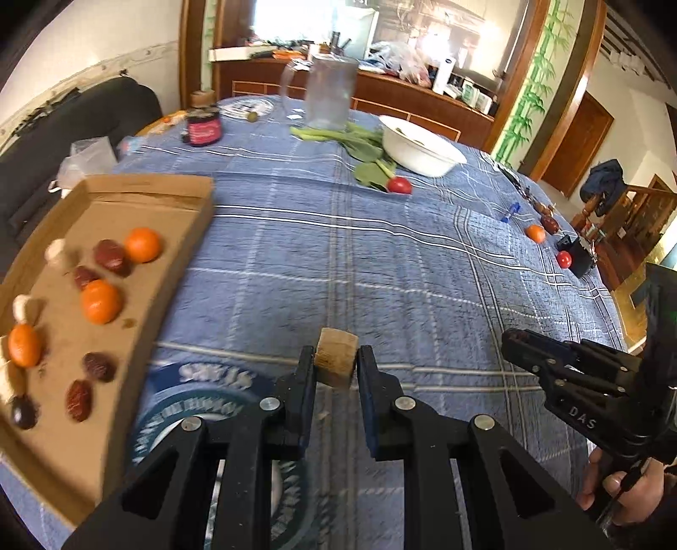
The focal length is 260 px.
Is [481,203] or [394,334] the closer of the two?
[394,334]

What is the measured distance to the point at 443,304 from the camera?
0.218 metres

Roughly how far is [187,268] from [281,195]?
0.130 meters

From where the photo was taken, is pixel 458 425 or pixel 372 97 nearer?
pixel 458 425

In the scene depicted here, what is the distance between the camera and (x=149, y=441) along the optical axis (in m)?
0.109

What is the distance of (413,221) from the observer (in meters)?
0.282

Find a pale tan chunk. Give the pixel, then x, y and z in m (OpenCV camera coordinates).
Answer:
[337,358], at (0.000, 0.031, 0.106)

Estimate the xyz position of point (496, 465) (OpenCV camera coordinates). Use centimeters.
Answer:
(4.0, 4.5, 4.4)

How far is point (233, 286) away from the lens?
0.191m

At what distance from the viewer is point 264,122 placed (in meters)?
0.402

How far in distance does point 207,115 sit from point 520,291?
48.6 centimetres

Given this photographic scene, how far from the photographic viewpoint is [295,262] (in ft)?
0.708

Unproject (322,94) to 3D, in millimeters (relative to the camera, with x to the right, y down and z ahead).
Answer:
(-24, -301, 331)

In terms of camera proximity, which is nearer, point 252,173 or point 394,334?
point 394,334

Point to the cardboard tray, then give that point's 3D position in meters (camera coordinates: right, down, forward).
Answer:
(177, 271), at (-0.122, -0.010, 0.171)

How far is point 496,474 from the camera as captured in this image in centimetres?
4.2

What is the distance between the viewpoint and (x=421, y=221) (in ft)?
0.939

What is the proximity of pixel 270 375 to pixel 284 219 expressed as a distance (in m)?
0.153

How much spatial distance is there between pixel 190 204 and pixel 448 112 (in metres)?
0.905
